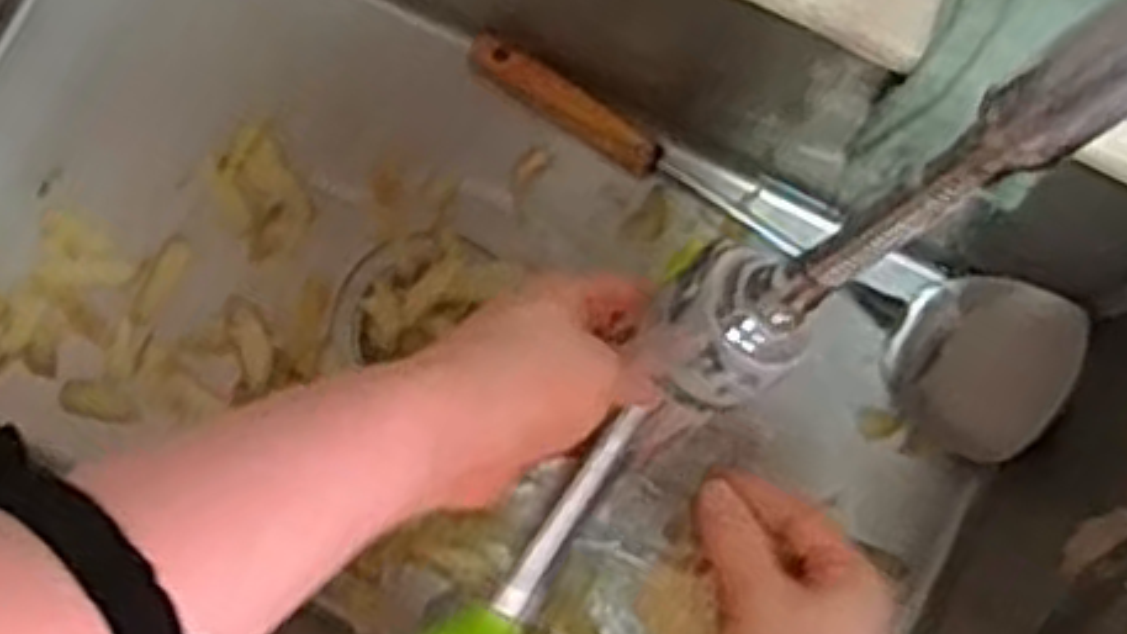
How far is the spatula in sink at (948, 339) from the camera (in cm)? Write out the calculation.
Endpoints: (467, 61), (1089, 347)
Physical size ≈ 37.3 cm
Size in the image = √((1089 − 467)² + (347 − 61)²) = 685 px
Focal length ≈ 1470 px
Distance from the camera = focal length × physical size / size in the image = 1470 × 37.3 / 685 = 80.0 cm
